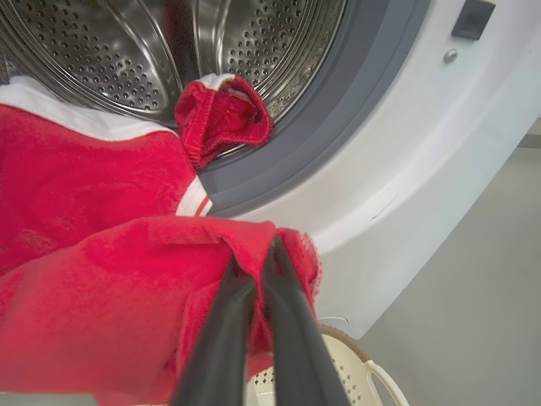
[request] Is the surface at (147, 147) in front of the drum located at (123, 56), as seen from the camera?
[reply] yes
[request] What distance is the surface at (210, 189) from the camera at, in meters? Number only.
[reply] 0.215
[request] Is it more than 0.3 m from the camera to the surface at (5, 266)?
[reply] no
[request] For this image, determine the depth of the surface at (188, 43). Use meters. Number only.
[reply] 0.436
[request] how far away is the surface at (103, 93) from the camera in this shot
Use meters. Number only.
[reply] 0.469
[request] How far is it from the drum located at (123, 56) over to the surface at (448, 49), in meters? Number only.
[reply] 0.464
